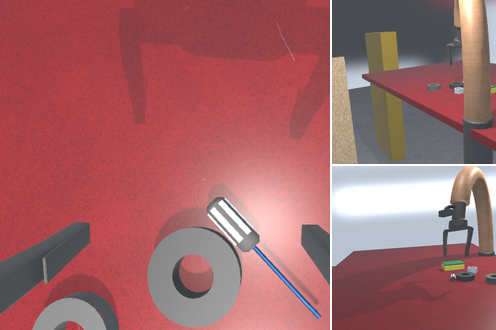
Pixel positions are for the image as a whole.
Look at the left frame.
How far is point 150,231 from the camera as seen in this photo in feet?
0.850

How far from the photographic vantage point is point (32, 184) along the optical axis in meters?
0.303

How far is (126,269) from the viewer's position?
0.260 m

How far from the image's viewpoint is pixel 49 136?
1.005 feet

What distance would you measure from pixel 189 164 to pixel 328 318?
0.530 feet

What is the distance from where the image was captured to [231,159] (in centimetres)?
24.7

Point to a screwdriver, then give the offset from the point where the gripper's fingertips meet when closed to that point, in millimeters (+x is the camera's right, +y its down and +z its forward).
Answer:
[246,237], offset (45, 19, 62)

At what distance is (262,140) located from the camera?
24.1 cm

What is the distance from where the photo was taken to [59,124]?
30.5 cm

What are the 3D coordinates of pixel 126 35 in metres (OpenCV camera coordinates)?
(-0.035, -0.126, 0.299)

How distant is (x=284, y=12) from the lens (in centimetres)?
25.4

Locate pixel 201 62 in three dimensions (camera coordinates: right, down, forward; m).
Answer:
(0.034, -0.095, 0.271)

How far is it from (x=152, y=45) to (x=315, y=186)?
19.8 cm
